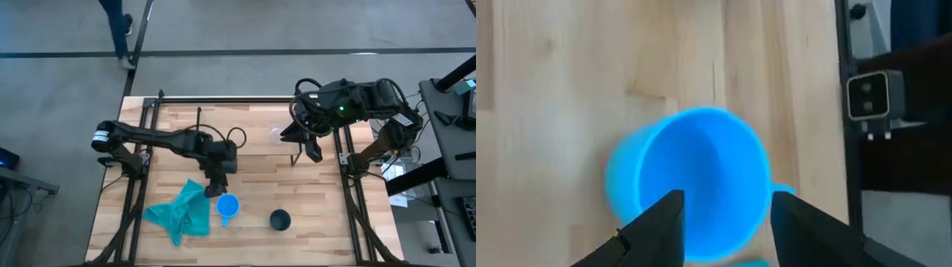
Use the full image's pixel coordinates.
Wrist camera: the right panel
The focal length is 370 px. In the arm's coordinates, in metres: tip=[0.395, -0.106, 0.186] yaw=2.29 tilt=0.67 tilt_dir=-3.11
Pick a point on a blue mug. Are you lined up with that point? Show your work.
Blue mug: at (693, 194)
Going straight down, the gripper lands at: (606, 202)
Offset right in the picture ≈ 0.059 m
Offset up in the picture ≈ 0.005 m
Picture right, in the arm's axes = (cos(yaw), sin(yaw)) = (cos(2.29), sin(2.29)) = (-0.659, 0.752)
Picture up, in the arm's axes = (-sin(yaw), cos(yaw)) = (-0.752, -0.659)
Move = offset right × picture right + offset up × picture up = 0.059 × (-0.659, 0.752) + 0.005 × (-0.752, -0.659) = (-0.043, 0.041) m
Target = tip + move = (0.395, -0.106) + (-0.043, 0.041) = (0.352, -0.065) m
Distance to move = √((-0.043)² + 0.041²) = 0.059 m
Lined up (within 0.02 m)? 0.059 ≥ 0.02, so no
